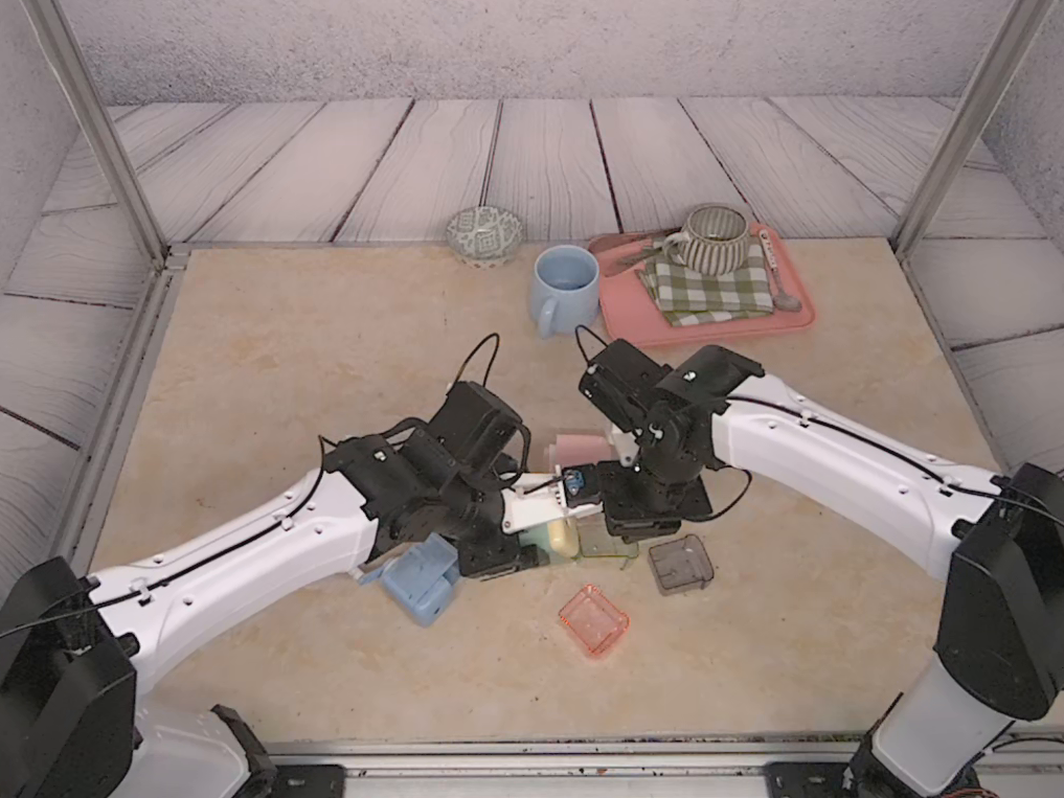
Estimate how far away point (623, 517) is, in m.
0.726
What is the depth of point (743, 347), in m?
1.117
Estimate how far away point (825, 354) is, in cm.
111.2
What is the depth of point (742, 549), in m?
0.916
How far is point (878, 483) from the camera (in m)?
0.505
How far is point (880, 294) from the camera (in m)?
1.178
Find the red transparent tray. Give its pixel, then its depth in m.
(588, 614), 0.870 m
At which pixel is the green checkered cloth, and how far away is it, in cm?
(683, 297), 114.7 cm
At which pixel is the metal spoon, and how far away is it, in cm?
(786, 304), 114.4 cm
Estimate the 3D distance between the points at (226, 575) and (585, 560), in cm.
41.0
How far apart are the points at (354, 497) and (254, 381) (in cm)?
57.7
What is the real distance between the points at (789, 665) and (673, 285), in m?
0.529
